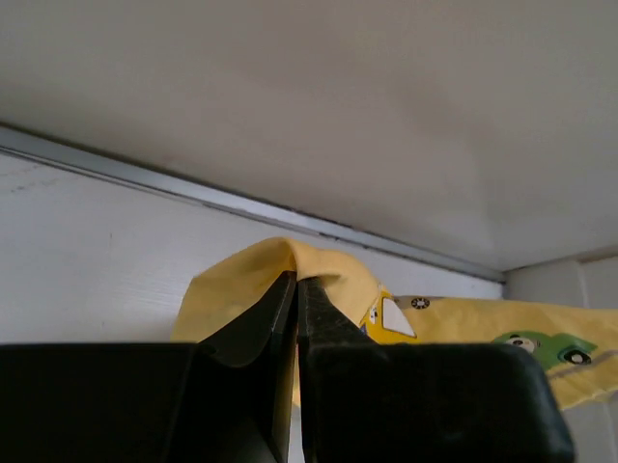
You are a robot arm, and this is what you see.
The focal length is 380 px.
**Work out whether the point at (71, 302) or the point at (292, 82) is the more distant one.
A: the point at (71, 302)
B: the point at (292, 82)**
A

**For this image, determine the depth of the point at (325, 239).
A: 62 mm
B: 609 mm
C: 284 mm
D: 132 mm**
B

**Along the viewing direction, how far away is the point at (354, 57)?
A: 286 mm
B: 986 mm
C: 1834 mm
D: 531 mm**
A

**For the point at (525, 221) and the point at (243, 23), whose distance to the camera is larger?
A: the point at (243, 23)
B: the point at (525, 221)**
B

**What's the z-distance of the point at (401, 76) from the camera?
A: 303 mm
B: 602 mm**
A

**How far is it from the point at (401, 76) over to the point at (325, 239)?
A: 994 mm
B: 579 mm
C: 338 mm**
C

